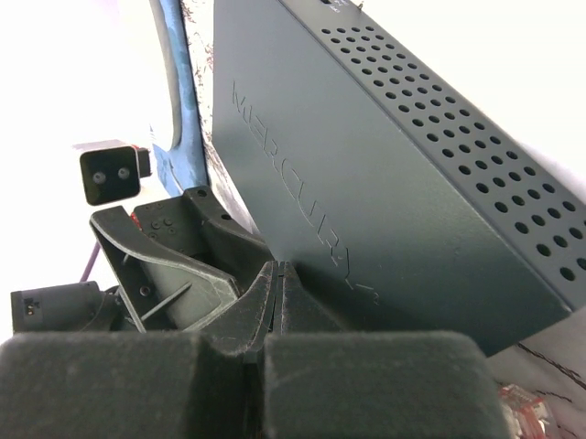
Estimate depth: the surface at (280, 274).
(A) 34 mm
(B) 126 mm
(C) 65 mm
(B)
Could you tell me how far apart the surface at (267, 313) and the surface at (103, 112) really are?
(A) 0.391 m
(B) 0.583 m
(B)
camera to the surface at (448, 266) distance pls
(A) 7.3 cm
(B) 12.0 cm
(A)
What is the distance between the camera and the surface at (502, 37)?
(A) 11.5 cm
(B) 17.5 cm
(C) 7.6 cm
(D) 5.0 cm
(C)
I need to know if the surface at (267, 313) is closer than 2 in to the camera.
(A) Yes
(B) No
(B)
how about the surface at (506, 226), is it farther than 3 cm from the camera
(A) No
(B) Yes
(B)
